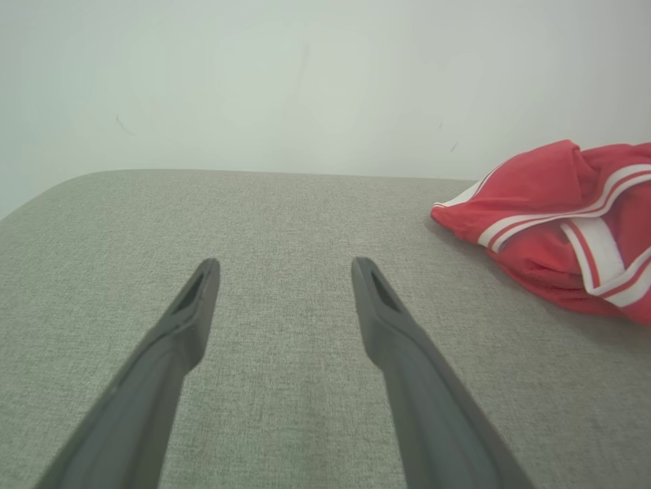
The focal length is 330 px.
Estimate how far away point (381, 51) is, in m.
0.50
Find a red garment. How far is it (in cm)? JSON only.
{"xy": [590, 219], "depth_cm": 20.3}
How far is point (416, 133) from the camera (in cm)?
56.1
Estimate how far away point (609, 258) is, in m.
0.19
